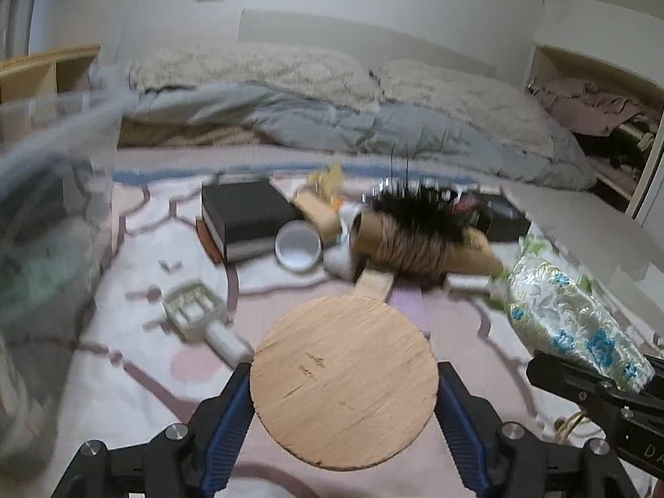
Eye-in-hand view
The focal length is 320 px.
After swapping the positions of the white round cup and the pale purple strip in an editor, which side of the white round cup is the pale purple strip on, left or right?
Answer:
left
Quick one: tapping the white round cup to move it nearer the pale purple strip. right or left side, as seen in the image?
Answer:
left
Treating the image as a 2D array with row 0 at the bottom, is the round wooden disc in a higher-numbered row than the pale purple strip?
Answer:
no
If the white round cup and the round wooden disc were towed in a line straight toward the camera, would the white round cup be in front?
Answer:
no
